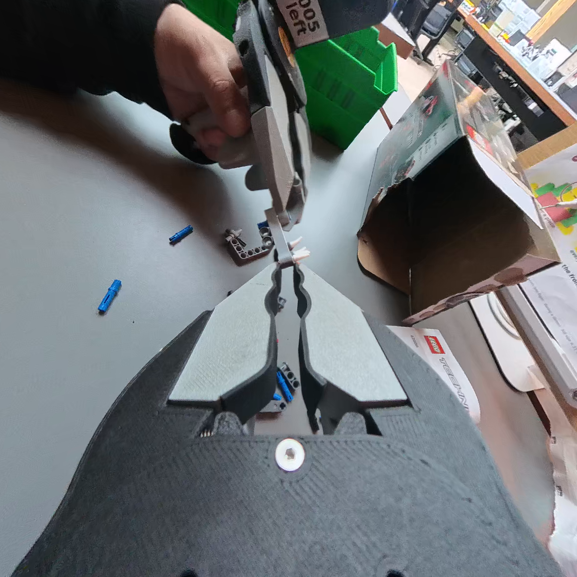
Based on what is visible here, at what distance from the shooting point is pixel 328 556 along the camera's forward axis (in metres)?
0.038

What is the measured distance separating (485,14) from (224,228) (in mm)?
5916

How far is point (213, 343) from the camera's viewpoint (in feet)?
0.265

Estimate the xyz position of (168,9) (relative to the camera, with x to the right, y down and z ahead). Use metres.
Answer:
(-0.088, -0.203, 0.176)

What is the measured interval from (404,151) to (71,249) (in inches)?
14.45

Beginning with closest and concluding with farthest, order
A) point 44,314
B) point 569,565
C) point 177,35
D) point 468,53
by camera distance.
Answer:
point 44,314
point 177,35
point 569,565
point 468,53

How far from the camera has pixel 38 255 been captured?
0.544 ft

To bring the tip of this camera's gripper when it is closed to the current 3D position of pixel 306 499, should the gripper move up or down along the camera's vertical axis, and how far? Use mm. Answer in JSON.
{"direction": "down", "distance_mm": 52}

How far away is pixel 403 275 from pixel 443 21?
18.761ft

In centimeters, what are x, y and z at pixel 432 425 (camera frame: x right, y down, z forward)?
(3.5, 3.3, 5.9)

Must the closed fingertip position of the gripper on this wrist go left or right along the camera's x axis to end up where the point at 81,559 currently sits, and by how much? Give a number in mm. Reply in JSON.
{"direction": "left", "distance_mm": 32}

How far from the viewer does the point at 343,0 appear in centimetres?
17.2

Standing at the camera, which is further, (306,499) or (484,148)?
(484,148)

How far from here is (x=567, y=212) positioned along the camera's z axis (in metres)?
0.266

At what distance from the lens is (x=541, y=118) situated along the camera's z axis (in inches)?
51.00

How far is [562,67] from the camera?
248.9 cm

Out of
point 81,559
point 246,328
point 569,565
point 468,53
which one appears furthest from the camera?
point 468,53

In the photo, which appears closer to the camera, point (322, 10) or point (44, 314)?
point (44, 314)

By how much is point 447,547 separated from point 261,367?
51 mm

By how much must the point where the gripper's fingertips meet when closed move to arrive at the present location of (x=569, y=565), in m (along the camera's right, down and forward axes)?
(0.245, 0.255, 0.058)

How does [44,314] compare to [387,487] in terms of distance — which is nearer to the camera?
[387,487]

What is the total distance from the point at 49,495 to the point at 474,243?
378 mm

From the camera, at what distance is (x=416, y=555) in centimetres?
3.8

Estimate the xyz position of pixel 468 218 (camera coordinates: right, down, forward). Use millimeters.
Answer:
(209, -81, 280)

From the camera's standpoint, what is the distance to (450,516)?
4.2 cm

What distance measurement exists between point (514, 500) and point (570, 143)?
384 millimetres

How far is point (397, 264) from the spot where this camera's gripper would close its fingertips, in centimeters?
22.9
